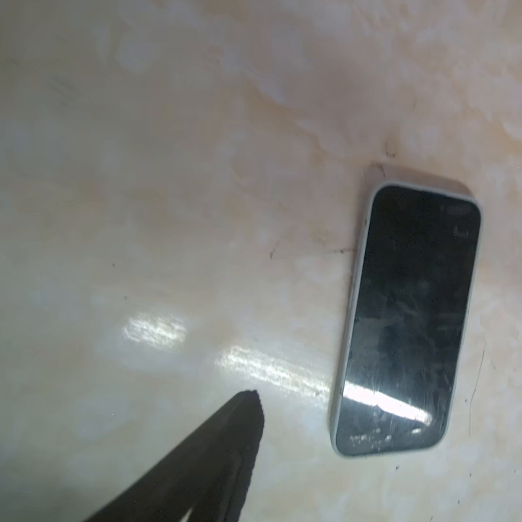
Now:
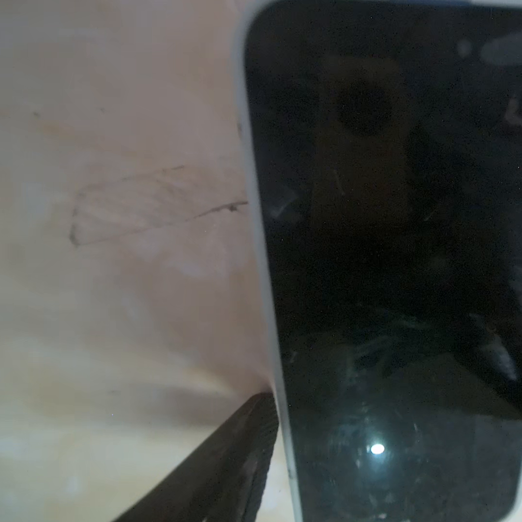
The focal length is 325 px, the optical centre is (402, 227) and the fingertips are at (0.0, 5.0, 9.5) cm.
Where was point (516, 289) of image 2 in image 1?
[453, 301]
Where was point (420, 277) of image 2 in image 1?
[416, 289]
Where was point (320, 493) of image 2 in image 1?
[349, 410]
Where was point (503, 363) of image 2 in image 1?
[446, 338]
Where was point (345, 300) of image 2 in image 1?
[386, 296]
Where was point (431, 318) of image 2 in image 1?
[418, 310]
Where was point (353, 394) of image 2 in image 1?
[378, 348]
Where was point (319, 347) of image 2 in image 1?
[370, 318]
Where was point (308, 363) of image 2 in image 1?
[365, 322]
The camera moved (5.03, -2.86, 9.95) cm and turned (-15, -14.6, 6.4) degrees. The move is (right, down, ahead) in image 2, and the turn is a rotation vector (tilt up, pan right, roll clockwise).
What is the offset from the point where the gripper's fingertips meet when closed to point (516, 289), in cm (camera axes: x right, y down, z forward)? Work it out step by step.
Match in image 1: (453, 301)
Lens distortion: small, but non-square pixels can throw off triangulation
Depth by eye ≈ 8.0 cm
Right of the camera = (x - centre x) * depth / focal length = (516 - 402) * 8.0 / 325 = 2.8 cm
Down from the camera = (y - centre y) * depth / focal length = (289 - 227) * 8.0 / 325 = 1.5 cm
From the fingertips = (right, down, depth) - fingertips = (2.8, 1.5, 8.0) - (0.0, 5.0, 9.5) = (2.8, -3.5, -1.5) cm
Between the fingers? no
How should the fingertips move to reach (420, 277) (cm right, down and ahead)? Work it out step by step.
Match in image 1: (416, 289)
Lens distortion: small
Without the rotation = (416, 289) rotated by (15, 14.6, -6.4) degrees = (504, 197)
Parallax in x = 504 - 420 = 84 px
Pixels from centre = 504 - 402 = 102 px
Depth = (focal length * move right - pixels from centre * move ahead) / parallax = (325 * 5.03 - 102 * 9.95) / 84 = (1634.75 - 1014.9) / 84 = 619.85 / 84 = 7.4 cm
Right of the camera = (x - centre x) * depth / focal length = (420 - 402) * 7.4 / 325 = 0.4 cm
Down from the camera = (y - centre y) * depth / focal length = (277 - 227) * 7.4 / 325 = 1.1 cm
From the fingertips = (right, down, depth) - fingertips = (0.4, 1.1, 7.4) - (0.0, 5.0, 9.5) = (0.4, -3.9, -2.1) cm
Between the fingers? no
